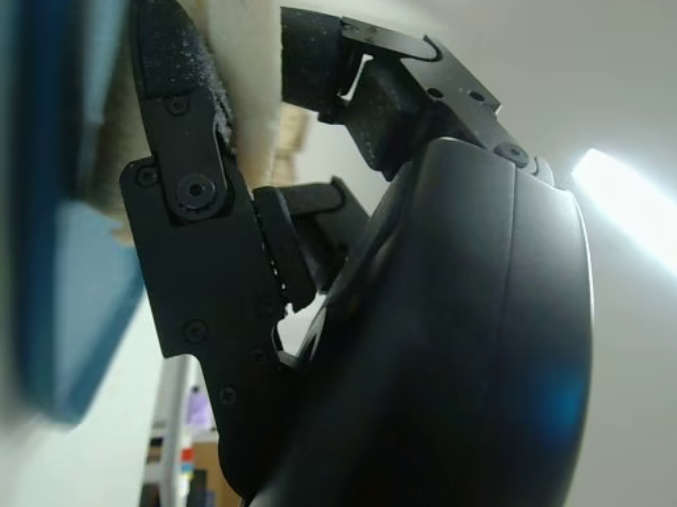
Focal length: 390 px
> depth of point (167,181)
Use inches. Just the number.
2.8
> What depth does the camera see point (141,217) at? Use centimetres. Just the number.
7.1
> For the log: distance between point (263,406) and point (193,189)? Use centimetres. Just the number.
4.1
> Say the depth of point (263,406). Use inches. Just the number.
2.8
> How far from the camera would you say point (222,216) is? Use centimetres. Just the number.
7.3
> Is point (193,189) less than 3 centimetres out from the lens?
No.
